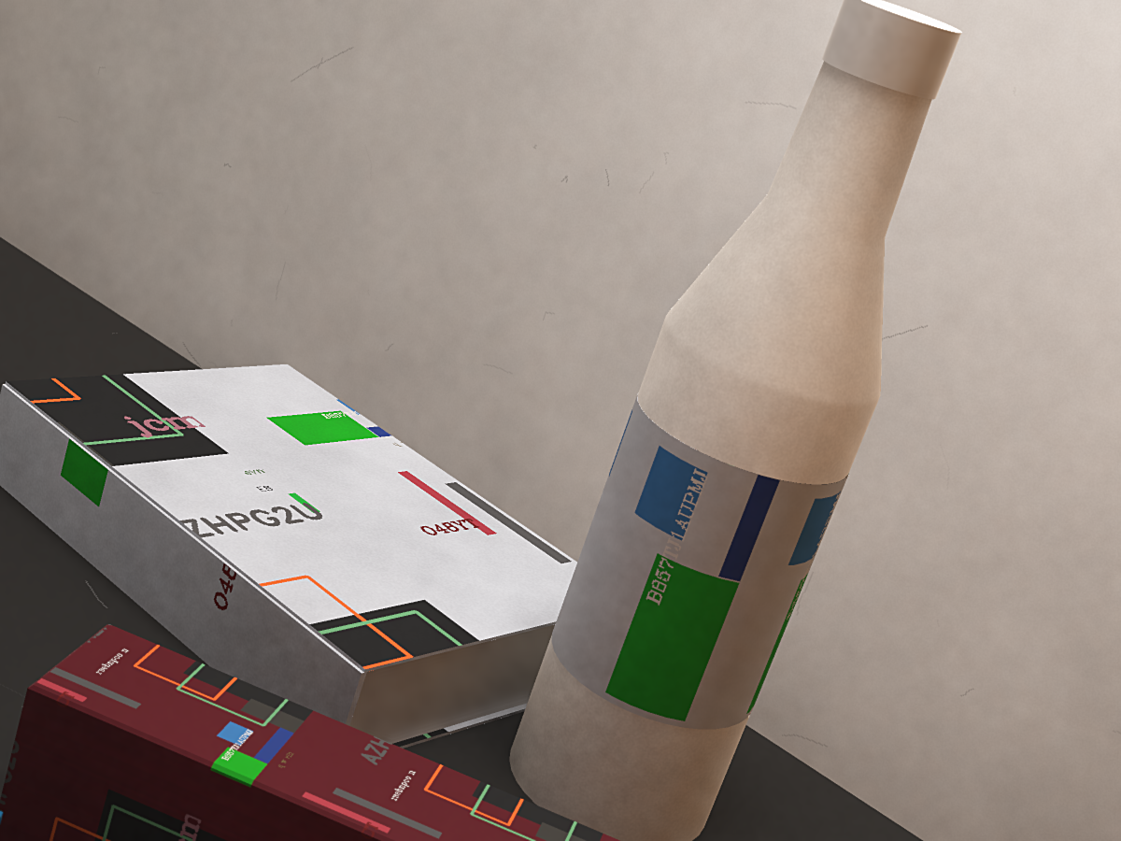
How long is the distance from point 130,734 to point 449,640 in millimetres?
131

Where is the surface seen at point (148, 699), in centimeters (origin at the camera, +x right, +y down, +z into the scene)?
(-9.1, 6.1, 38.8)

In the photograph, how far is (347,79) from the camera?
913 millimetres

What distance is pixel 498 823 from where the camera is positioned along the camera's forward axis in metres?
0.387

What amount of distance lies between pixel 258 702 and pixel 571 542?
462 mm

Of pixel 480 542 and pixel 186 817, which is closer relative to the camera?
pixel 186 817

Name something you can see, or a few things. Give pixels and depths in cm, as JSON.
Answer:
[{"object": "book", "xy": [291, 542], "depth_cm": 51.7}]

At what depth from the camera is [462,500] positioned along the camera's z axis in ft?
1.917

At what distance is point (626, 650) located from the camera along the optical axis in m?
0.466

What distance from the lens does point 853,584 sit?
770 mm

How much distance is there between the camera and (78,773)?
15.04 inches

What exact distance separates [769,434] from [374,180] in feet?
1.663

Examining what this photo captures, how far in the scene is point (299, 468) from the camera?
1.858 ft

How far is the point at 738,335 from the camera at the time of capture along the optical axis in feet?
1.442

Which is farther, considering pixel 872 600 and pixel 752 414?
pixel 872 600

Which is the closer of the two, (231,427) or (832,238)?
(832,238)

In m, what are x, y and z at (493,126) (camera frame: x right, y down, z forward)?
(-0.033, -0.143, 0.860)

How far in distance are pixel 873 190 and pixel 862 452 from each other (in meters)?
0.338
